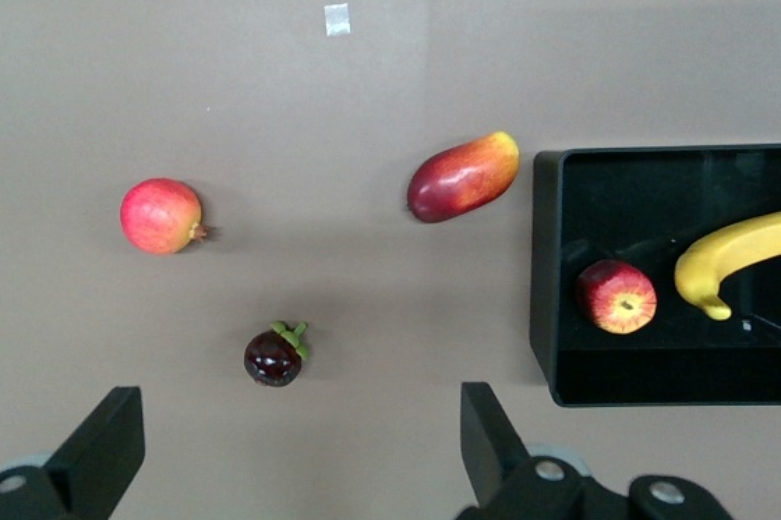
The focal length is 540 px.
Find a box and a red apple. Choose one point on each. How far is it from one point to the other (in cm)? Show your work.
Box: pixel (631, 204), depth ≈ 56.7 cm
Red apple: pixel (615, 294), depth ≈ 52.3 cm
Gap across the image ≈ 9.6 cm
Depth gap = 56.7 - 52.3 = 4.4 cm
Distance = √(gap across the image² + depth gap²) = √(9.6² + 4.4²) = 10.6 cm
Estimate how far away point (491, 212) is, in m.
0.575
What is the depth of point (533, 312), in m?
0.573
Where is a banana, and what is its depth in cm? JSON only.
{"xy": [745, 243], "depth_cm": 52.5}
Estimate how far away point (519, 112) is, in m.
0.557
